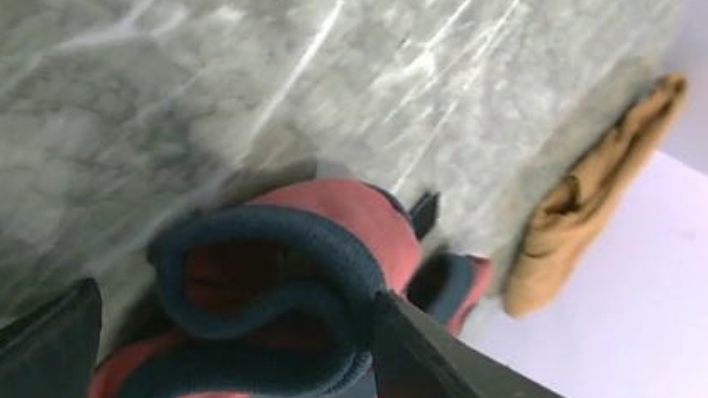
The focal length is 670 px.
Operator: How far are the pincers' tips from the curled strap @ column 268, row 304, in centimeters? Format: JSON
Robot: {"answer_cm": 1.1}
